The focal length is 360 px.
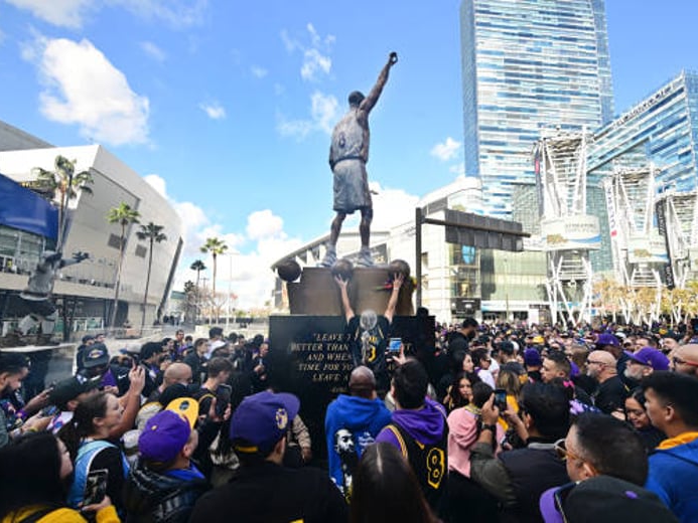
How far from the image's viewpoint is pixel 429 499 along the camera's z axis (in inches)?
102

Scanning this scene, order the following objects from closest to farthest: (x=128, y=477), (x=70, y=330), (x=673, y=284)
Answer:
1. (x=128, y=477)
2. (x=70, y=330)
3. (x=673, y=284)

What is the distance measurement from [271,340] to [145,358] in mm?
3219

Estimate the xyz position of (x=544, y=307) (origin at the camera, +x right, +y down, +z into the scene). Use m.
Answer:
(30.74, 7.21, 54.80)

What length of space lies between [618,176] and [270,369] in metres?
61.8

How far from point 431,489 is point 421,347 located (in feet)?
11.5

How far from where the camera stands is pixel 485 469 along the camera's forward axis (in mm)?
2361

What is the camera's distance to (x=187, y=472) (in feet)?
8.13

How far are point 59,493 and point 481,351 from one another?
225 inches

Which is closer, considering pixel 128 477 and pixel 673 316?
pixel 128 477

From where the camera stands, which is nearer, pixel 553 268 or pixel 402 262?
pixel 402 262

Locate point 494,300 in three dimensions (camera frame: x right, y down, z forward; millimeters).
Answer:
(22571, 6025, 54673)

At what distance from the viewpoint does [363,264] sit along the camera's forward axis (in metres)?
6.72

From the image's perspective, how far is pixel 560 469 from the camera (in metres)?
2.13

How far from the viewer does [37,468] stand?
6.27 ft

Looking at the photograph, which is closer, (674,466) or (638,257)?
(674,466)

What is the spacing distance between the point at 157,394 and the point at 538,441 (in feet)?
13.7

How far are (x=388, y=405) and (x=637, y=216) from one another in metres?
69.1

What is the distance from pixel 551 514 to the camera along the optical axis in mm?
1527

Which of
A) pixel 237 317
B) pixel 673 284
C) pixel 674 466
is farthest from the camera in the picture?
pixel 237 317

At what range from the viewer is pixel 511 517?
213cm

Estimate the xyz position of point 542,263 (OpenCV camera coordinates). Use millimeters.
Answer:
(31290, 286, 56389)

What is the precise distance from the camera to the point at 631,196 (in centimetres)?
5319
